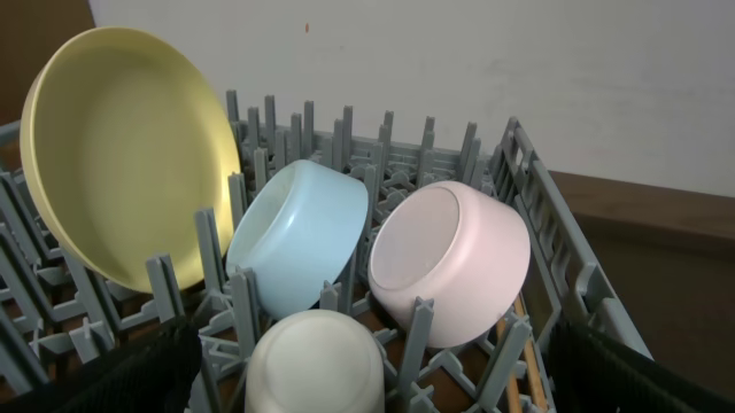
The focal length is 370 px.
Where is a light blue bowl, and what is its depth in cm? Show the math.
Pixel: (300, 228)
Opposite edges: (259, 298), (335, 171)
Apparent size = √((335 − 259)² + (298 − 171)²) = 148 px
Actual size ≈ 9.7 cm
Depth = focal length × actual size ÷ apparent size = 370 × 9.7 ÷ 148 = 24.2 cm
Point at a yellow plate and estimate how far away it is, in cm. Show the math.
Pixel: (129, 150)
Opposite edges: (129, 29), (129, 287)
Apparent size = 287 − 29 = 258 px
Actual size ≈ 16.9 cm
Depth = focal length × actual size ÷ apparent size = 370 × 16.9 ÷ 258 = 24.2 cm
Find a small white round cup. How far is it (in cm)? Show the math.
Pixel: (315, 367)
Opposite edges: (250, 361), (381, 361)
Apparent size = 381 − 250 = 131 px
Actual size ≈ 5.5 cm
Depth = focal length × actual size ÷ apparent size = 370 × 5.5 ÷ 131 = 15.5 cm
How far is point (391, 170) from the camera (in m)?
0.511
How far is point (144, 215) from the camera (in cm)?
26.6
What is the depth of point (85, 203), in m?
0.224
